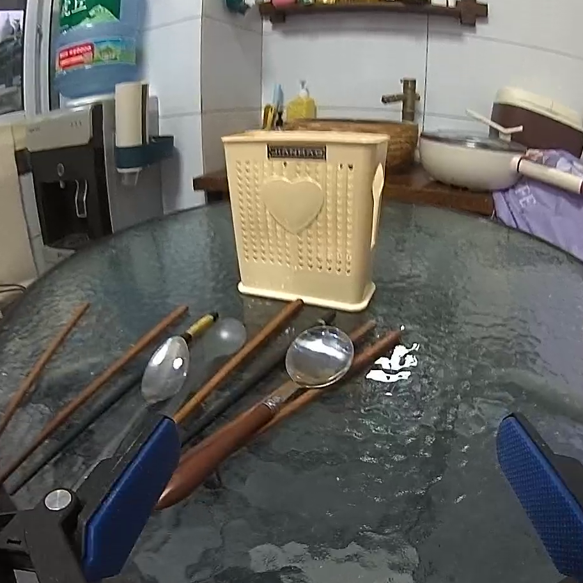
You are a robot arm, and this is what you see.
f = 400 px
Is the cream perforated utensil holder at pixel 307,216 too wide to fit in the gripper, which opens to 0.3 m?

No

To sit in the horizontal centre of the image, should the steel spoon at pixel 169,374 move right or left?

Right

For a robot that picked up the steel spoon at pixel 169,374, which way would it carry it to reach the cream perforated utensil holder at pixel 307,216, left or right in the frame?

Right

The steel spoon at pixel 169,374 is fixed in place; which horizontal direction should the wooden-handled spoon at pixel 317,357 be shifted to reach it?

Left

